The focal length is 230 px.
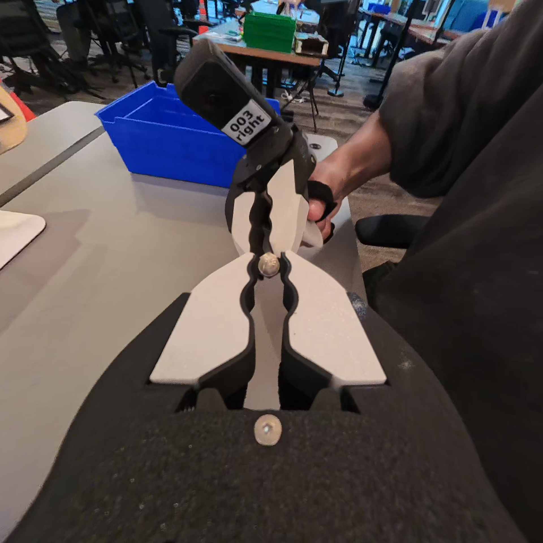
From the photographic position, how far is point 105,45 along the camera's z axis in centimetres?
274.5

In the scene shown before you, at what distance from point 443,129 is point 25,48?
3289 millimetres

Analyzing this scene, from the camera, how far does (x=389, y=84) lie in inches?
11.89

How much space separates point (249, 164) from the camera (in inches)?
8.65

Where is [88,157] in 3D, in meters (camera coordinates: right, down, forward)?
(-0.379, -0.238, 0.474)

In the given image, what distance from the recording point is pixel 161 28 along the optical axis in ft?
4.943

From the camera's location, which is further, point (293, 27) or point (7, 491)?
point (293, 27)

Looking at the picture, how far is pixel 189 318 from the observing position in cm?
8.2

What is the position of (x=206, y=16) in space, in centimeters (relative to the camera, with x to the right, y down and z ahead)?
(-112.3, -441.5, 394.1)

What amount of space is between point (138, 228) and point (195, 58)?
0.271 meters

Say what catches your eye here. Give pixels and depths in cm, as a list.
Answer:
- dark grey sleeve (455, 117): 28.6 cm
- grey bench (123, 235): 35.2 cm
- blue bin (170, 141): 38.3 cm
- silver bolt (268, 264): 13.3 cm

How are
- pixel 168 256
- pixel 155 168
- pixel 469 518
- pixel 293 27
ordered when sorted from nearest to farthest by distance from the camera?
pixel 469 518 < pixel 168 256 < pixel 155 168 < pixel 293 27

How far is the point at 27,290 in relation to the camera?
0.920 feet

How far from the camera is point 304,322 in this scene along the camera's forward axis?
0.080m

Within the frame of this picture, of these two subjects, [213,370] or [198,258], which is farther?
[198,258]

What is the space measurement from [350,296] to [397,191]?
2.165 m

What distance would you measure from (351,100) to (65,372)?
4231mm

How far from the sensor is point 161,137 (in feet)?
1.244
